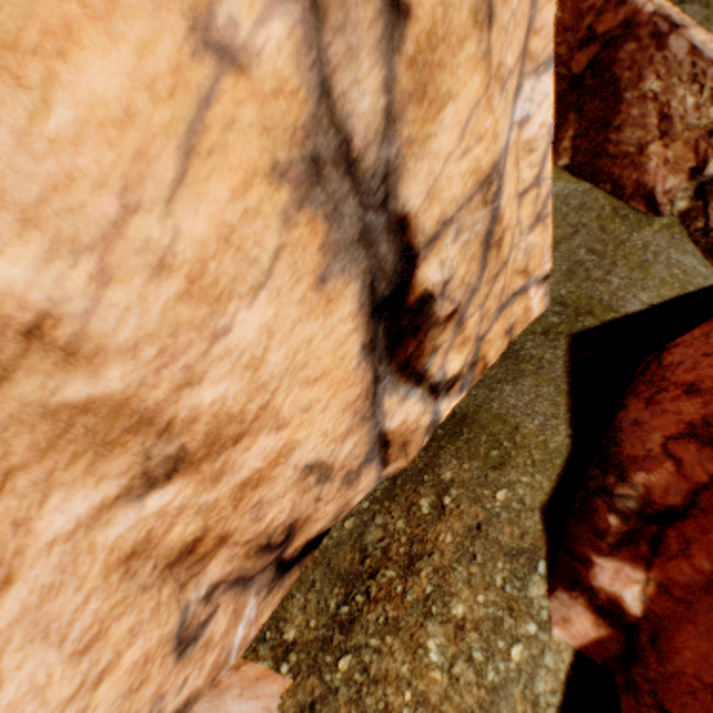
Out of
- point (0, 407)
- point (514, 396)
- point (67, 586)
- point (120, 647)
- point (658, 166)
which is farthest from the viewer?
point (658, 166)

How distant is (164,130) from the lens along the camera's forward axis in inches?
134

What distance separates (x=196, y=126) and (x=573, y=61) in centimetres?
1335

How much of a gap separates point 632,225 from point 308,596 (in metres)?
9.41

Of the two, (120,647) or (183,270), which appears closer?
(183,270)

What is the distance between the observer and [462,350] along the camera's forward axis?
9.37 metres

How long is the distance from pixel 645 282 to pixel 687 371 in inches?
113

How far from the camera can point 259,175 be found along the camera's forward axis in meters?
4.15

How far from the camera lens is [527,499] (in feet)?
28.8

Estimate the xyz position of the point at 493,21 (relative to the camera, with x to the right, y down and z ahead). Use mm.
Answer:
(1269, -3074, 5807)

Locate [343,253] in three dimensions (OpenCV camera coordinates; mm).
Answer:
(-114, -888, 5425)

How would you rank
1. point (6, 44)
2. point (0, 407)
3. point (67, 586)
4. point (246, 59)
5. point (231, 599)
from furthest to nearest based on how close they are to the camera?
point (231, 599) → point (67, 586) → point (246, 59) → point (0, 407) → point (6, 44)

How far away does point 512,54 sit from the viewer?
6703 mm

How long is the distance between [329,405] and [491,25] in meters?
3.98

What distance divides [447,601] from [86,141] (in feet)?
22.8

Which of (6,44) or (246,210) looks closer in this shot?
(6,44)

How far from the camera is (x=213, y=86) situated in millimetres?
3539

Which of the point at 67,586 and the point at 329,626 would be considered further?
the point at 329,626

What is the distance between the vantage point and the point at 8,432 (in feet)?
11.3

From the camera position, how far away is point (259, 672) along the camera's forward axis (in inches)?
307

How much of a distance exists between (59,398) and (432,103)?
393 centimetres

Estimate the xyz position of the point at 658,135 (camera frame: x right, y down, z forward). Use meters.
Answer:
(6.06, -4.38, 12.41)

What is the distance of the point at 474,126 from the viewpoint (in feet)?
20.8
